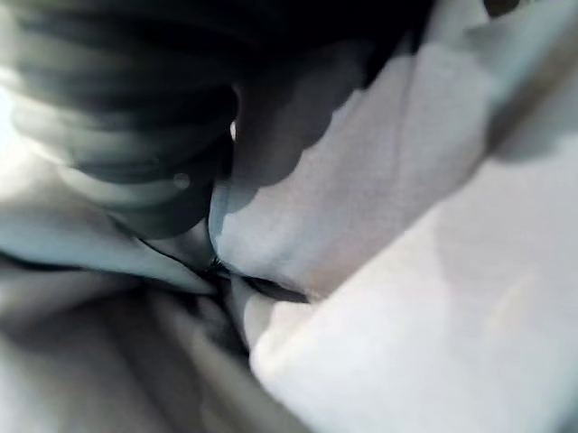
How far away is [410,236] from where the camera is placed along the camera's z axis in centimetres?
6.2

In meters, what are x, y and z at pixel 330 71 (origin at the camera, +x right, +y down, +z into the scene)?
(0.014, -0.041, 0.074)

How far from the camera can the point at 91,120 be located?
63 millimetres

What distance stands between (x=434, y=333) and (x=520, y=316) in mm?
14

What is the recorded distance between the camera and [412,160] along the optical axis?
0.06 meters

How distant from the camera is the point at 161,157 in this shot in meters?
0.07

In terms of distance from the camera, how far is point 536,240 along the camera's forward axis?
0.05 meters

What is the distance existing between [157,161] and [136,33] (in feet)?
0.09

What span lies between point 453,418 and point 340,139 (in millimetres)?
63

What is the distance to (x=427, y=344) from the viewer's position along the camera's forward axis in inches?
2.15

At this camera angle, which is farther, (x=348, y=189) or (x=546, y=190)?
(x=348, y=189)

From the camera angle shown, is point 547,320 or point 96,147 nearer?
point 547,320

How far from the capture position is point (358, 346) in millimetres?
61

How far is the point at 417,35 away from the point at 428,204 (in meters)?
0.04

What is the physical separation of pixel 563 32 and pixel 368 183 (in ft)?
0.14

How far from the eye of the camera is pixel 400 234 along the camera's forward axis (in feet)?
0.22

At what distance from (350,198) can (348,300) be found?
0.084ft

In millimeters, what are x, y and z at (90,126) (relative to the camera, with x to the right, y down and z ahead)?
(-42, -23, 65)

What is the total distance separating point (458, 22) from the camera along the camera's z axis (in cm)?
5.4

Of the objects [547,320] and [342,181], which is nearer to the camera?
[547,320]

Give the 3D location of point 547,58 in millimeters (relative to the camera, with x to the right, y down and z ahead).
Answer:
(47, -29, 48)
